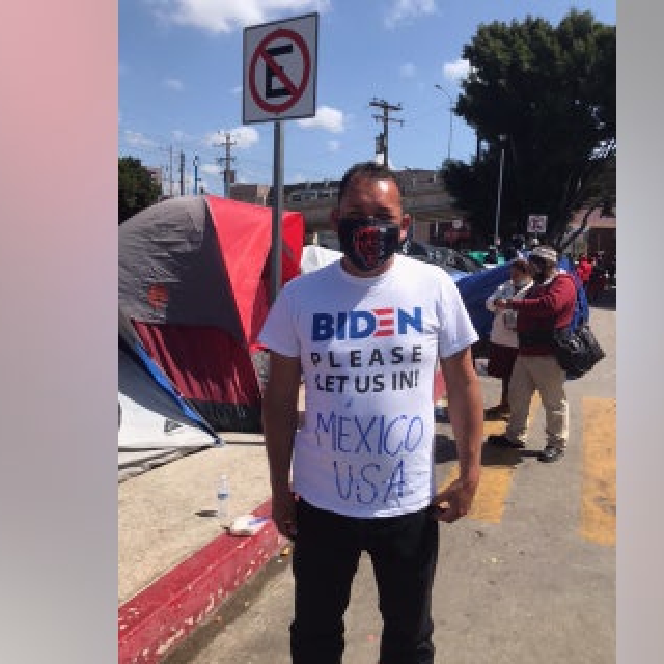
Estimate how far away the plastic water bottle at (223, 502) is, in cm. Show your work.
Edges: (222, 475), (222, 524)
True span ≈ 27.2 cm
Span in pixels = 524 - 475 = 49 px
Focal length ≈ 730 px
Distance = focal length × true span / span in pixels = 730 × 27.2 / 49 = 405.2 cm
